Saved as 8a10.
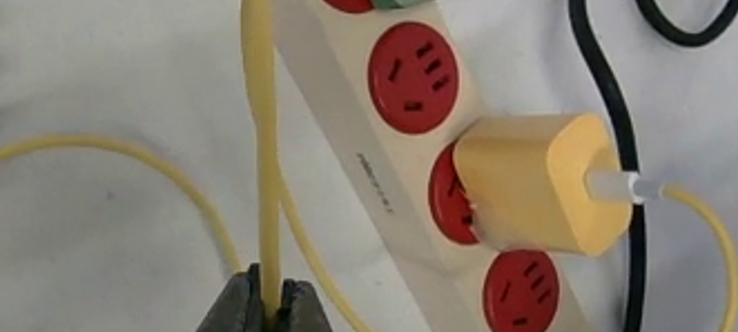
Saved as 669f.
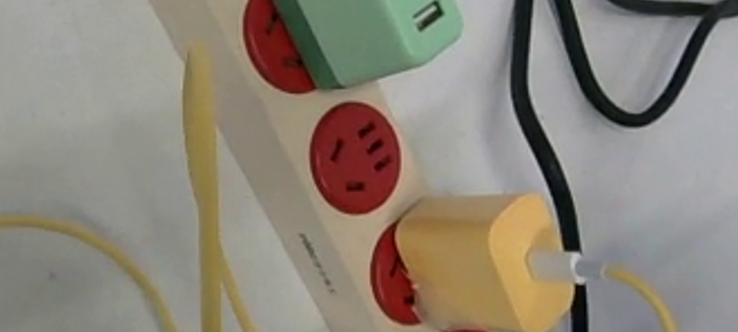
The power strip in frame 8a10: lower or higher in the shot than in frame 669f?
Higher
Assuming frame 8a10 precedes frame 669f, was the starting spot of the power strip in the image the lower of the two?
No
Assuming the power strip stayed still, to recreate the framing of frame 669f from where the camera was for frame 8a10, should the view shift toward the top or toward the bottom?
Toward the top
